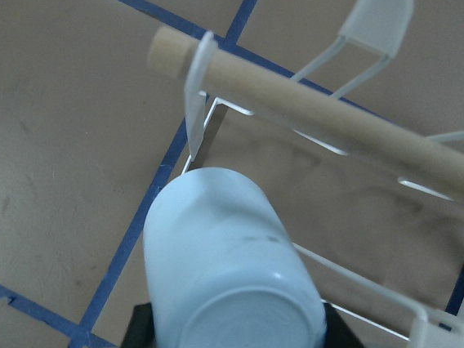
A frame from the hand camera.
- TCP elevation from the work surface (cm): 12
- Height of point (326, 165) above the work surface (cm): 0
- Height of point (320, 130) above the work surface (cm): 17
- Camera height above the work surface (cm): 28
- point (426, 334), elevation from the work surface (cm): 15
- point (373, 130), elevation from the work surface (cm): 17
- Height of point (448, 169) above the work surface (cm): 17
